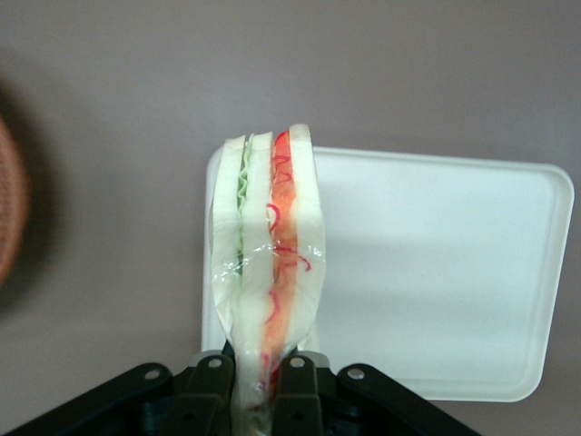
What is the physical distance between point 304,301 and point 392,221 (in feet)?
0.83

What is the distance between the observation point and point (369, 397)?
3.87 inches

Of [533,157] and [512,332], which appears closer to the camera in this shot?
[533,157]

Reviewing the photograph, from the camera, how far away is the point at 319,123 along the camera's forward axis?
353 millimetres

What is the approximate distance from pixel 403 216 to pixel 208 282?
0.22 meters

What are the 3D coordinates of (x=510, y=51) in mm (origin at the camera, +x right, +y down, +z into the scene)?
(218, -172, 351)

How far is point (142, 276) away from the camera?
0.37 meters

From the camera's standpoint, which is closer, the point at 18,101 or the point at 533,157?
the point at 18,101

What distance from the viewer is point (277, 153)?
184 millimetres

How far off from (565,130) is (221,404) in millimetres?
430

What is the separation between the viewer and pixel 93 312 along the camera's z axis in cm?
36.9

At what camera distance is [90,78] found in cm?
33.6

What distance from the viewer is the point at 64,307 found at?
1.200ft

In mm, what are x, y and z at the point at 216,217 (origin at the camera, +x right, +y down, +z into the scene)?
(-34, -2, 159)

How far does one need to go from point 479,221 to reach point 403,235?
83 millimetres

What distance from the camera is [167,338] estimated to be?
0.38m

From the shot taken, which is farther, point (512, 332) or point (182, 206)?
point (512, 332)
